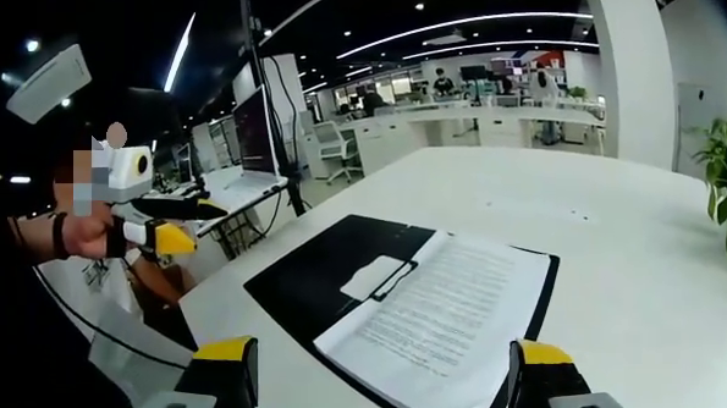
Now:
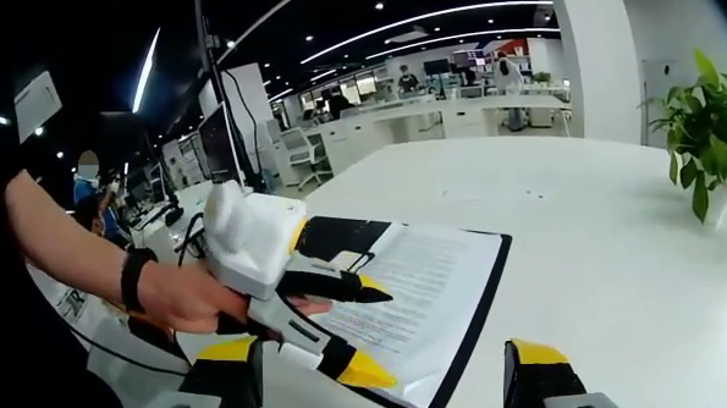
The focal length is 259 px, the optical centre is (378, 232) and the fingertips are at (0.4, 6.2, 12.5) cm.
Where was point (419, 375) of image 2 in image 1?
[468, 404]
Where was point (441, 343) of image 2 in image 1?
[490, 369]
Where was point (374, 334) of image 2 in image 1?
[419, 353]
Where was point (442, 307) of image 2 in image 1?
[493, 329]
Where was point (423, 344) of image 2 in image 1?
[472, 369]
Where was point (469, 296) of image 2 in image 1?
[519, 318]
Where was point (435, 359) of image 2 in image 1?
[484, 387]
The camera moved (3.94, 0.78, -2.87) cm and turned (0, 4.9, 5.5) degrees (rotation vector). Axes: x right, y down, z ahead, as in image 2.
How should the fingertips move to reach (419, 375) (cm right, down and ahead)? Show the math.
Match in image 1: (468, 404)
Lens distortion: too large to triangulate
Depth by eye ≈ 22.8 cm
Right of the camera ≈ 4.1 cm
Down from the camera ≈ 14.2 cm
Offset = (right, down, depth) - fingertips = (4.1, 14.2, 22.8) - (0.4, 6.2, 12.5) = (3.7, 8.0, 10.3) cm
Would the fingertips close on that exact spot? no
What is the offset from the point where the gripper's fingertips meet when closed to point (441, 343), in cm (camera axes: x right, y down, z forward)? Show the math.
Match in image 1: (490, 369)
Lens distortion: too large to triangulate
Depth by eye ≈ 25.5 cm
Right of the camera ≈ 6.8 cm
Down from the camera ≈ 11.9 cm
Offset = (right, down, depth) - fingertips = (6.8, 11.9, 25.5) - (0.4, 6.2, 12.5) = (6.4, 5.7, 13.0) cm
Would the fingertips close on that exact spot? no
